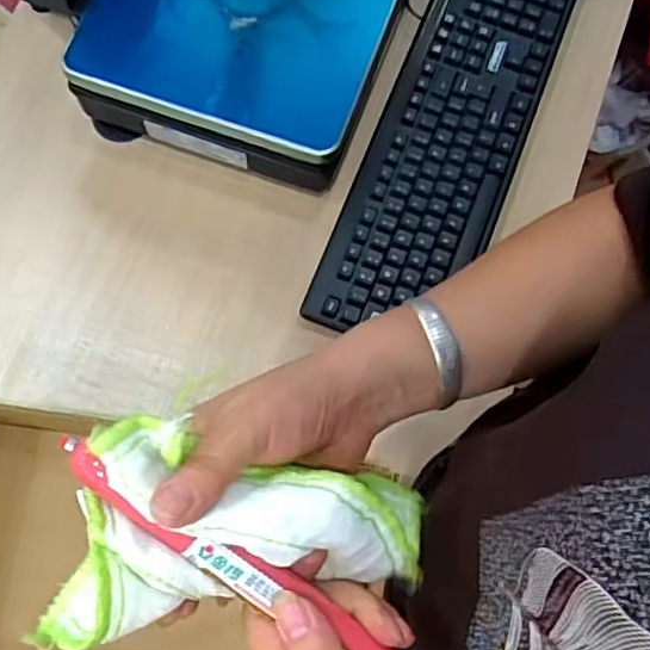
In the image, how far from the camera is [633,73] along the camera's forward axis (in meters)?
1.46

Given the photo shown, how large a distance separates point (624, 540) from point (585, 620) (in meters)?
0.03

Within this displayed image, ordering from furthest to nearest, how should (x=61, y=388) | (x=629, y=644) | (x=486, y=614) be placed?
1. (x=61, y=388)
2. (x=486, y=614)
3. (x=629, y=644)

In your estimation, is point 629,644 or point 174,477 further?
point 174,477

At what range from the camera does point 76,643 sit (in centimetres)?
26.2

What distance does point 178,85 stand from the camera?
606 millimetres

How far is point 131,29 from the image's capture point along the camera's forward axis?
635mm

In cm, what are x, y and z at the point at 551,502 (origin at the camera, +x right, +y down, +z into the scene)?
(8.9, 7.1, 27.2)

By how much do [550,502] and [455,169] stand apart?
0.46m

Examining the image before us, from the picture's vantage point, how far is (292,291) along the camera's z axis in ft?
2.11

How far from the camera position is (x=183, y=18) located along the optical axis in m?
0.64

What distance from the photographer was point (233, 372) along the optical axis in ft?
2.04

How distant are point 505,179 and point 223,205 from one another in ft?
0.90

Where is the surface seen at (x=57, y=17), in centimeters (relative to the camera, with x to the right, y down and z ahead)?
(-27.6, -31.3, 72.6)

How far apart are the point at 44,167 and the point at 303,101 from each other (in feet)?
0.85

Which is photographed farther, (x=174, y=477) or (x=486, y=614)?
(x=486, y=614)

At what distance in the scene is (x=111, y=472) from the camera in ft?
0.88

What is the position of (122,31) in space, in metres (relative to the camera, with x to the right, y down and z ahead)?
(-0.183, -0.259, 0.632)

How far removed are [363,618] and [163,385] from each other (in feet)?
1.15

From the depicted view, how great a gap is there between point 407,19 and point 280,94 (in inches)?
7.88

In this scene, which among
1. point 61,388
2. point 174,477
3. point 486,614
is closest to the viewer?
point 174,477

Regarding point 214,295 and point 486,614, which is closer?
point 486,614

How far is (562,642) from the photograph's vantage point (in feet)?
0.82
